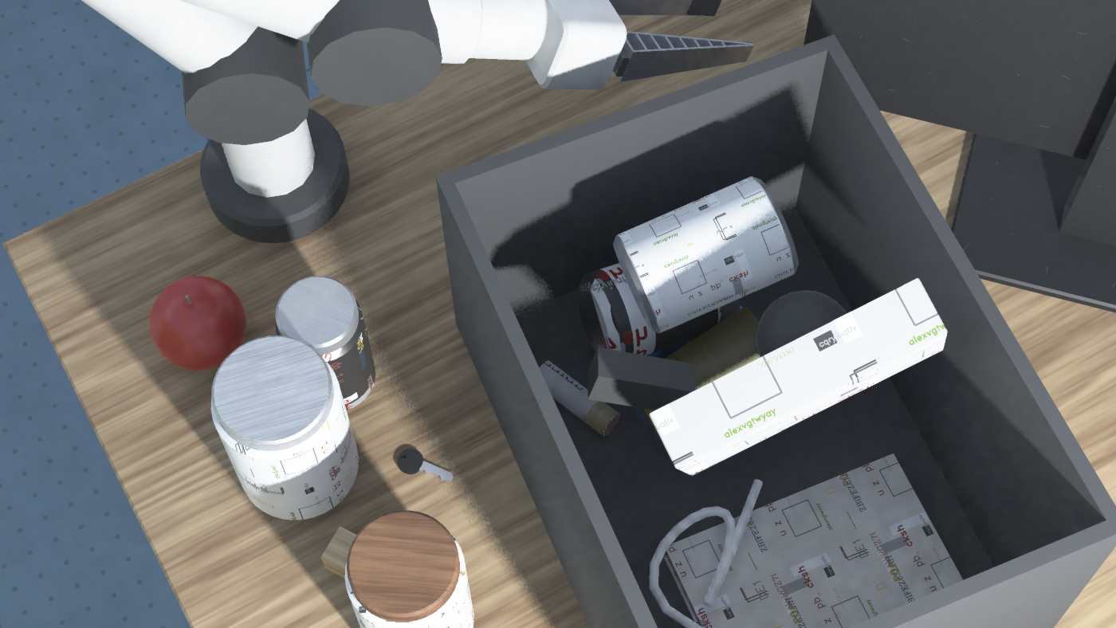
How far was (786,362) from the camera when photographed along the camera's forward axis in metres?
1.12

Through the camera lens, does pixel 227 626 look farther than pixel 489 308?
Yes

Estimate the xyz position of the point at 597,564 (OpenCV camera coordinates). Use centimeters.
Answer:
(2.5, 15.9, 114.4)

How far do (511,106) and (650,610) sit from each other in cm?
45.1

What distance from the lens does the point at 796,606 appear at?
50.38 inches

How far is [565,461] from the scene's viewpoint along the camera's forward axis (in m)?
1.12

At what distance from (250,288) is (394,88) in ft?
0.88

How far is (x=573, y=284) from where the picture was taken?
4.638ft

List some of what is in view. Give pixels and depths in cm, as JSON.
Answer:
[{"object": "key", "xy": [418, 464], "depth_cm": 135.6}, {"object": "box", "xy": [801, 378], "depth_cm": 112.2}]

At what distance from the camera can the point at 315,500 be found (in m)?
1.31

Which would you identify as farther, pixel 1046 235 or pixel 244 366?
pixel 1046 235

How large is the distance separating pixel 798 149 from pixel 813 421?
0.681 feet

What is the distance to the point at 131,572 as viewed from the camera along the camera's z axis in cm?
209.6

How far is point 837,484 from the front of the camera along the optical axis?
132.2 cm

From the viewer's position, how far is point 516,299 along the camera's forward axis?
4.579ft

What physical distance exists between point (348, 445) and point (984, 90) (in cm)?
54.0

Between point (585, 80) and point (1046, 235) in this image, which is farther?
point (1046, 235)

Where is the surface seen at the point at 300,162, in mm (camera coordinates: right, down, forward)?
(-201, -119, 1411)
